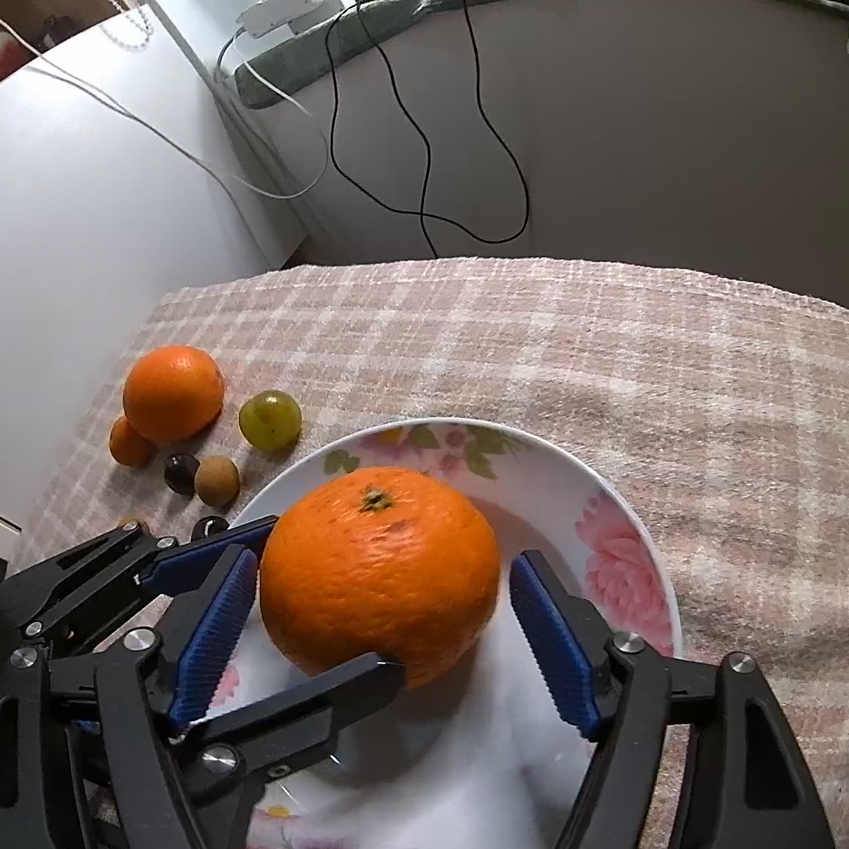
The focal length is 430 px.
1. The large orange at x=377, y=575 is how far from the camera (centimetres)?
10.4 centimetres
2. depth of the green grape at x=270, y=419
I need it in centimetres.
22.1 centimetres
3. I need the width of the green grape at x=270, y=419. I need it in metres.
0.035 metres
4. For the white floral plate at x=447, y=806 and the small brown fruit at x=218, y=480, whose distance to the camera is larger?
the small brown fruit
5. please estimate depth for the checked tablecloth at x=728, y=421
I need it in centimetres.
13.9 centimetres
